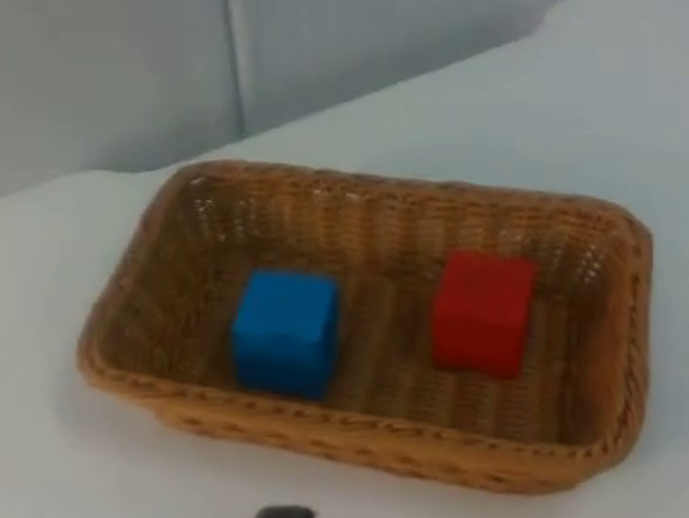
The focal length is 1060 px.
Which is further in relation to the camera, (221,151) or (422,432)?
(221,151)

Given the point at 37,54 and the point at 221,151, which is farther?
the point at 221,151

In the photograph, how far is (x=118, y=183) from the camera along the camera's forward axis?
0.76 metres

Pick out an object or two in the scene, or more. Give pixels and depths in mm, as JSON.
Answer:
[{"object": "basket", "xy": [370, 449], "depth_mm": 563}]

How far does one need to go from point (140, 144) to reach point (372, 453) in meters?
0.34

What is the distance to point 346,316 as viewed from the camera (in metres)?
0.65

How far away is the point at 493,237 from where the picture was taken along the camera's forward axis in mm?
647

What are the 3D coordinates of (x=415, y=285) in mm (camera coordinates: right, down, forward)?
(44, 17, 663)

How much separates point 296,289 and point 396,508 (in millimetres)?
131

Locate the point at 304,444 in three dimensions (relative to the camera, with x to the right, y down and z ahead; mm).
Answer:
(-21, 100, 570)

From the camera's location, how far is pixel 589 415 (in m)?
0.56

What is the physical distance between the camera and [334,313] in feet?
1.97

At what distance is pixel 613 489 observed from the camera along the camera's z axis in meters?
0.57

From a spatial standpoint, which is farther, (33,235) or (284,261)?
(33,235)

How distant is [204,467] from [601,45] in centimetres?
49.1

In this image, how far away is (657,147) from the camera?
0.77 metres

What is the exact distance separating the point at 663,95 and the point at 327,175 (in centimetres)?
30.0

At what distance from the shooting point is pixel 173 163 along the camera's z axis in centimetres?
81.3
